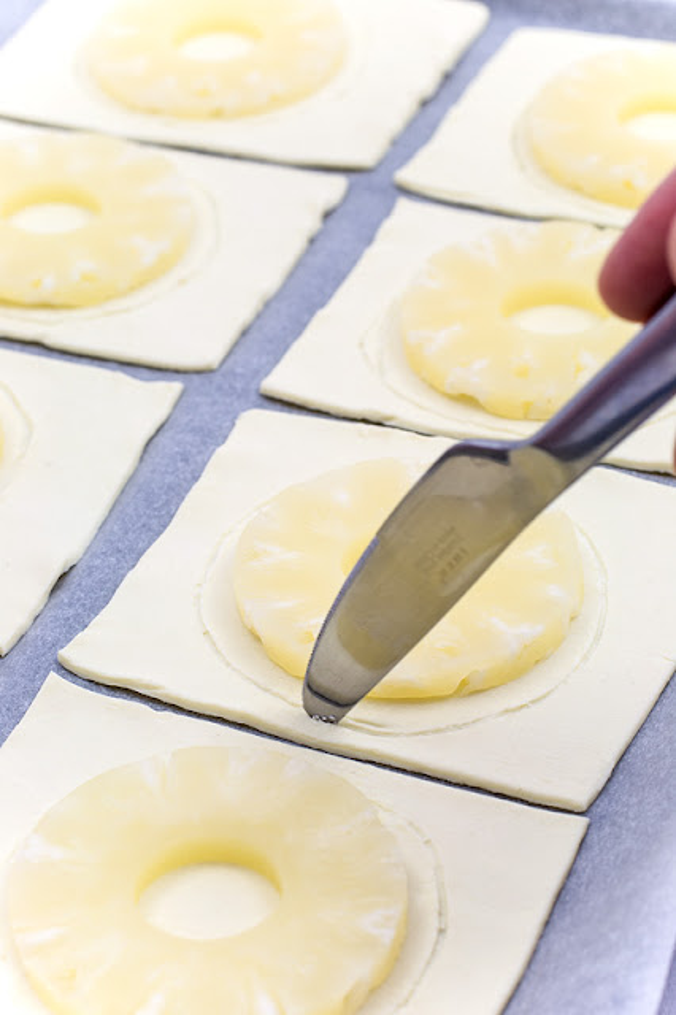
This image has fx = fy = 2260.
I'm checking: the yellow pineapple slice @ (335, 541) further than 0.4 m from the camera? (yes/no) Yes.
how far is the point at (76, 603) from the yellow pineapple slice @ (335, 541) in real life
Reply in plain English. It comes to 0.071 m.
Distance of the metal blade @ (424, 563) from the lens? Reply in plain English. Roughly 0.487 m.
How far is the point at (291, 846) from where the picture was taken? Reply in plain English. Looks like 0.501 m.
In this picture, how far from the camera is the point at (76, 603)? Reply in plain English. Depth: 0.581 m.
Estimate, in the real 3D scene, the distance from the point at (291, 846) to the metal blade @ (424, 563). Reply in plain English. Roughly 0.071 m in a straight line.
